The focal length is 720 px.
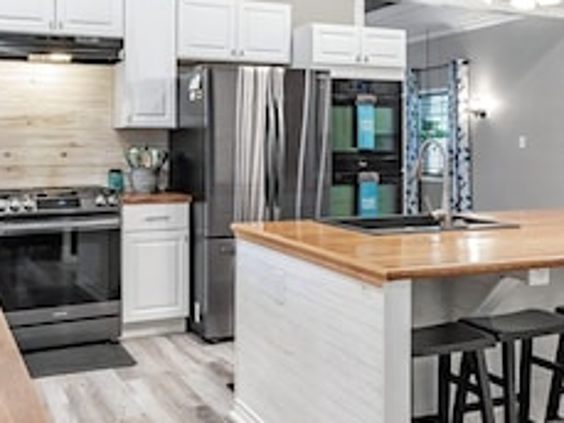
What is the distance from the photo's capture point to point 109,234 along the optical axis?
4341 mm

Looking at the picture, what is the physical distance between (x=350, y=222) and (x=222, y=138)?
1366mm

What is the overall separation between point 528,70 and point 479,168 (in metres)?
1.31

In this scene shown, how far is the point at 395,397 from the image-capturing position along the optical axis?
2287mm

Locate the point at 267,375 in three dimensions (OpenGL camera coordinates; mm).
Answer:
(-64, -659, -3038)

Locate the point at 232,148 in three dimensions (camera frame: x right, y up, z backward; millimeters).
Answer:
(-310, 404, -4460)

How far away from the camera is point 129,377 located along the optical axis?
3.88 metres

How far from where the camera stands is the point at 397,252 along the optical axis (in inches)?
98.9

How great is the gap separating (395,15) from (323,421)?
22.4 feet

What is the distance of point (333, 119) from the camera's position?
4.97 metres

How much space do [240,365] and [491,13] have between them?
5.25 meters

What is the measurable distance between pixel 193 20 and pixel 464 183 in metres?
4.80

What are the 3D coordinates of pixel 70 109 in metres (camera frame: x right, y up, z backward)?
(-1.44, 0.70, -4.80)

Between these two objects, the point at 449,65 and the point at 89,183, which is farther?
the point at 449,65

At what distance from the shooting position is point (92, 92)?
4846mm

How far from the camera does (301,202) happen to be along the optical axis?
4760 millimetres

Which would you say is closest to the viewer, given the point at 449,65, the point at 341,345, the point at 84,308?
the point at 341,345

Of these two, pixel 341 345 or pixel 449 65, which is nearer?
pixel 341 345

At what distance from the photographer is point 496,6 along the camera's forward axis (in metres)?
5.98

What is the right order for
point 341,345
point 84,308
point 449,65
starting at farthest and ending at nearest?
point 449,65 → point 84,308 → point 341,345

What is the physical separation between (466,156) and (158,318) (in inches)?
201

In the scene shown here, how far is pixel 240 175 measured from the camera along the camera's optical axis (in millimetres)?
4509
